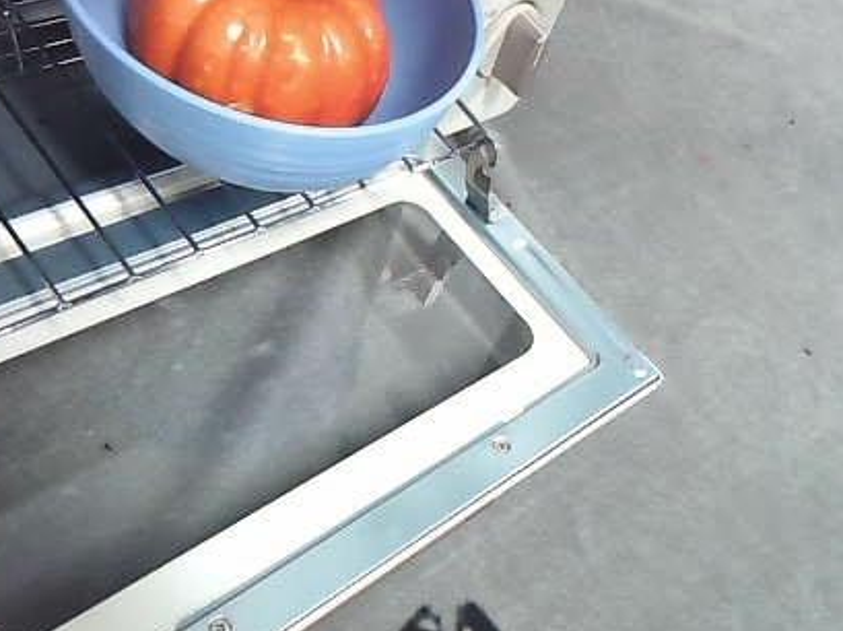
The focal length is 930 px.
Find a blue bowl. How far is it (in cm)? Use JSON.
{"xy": [431, 11], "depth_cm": 34.0}
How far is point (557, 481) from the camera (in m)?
0.394
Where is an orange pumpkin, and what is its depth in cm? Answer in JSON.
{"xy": [250, 11], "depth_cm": 28.9}
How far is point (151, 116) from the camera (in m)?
0.293
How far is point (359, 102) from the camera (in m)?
0.316
